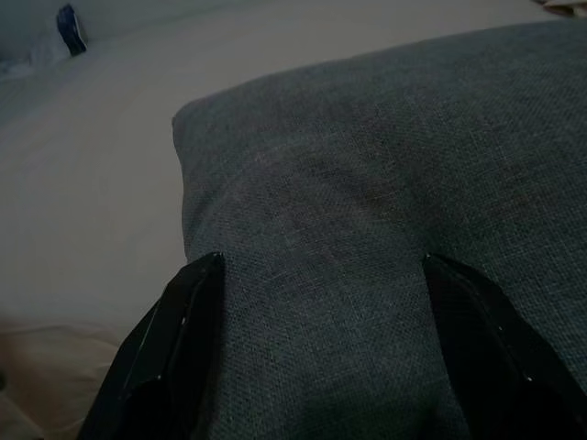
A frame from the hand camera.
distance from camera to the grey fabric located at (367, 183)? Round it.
around 12 centimetres

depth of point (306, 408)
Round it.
around 8 centimetres

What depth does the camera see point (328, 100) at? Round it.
around 14 centimetres

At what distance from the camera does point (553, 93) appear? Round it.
around 11 centimetres

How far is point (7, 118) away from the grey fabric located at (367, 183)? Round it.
around 92 centimetres

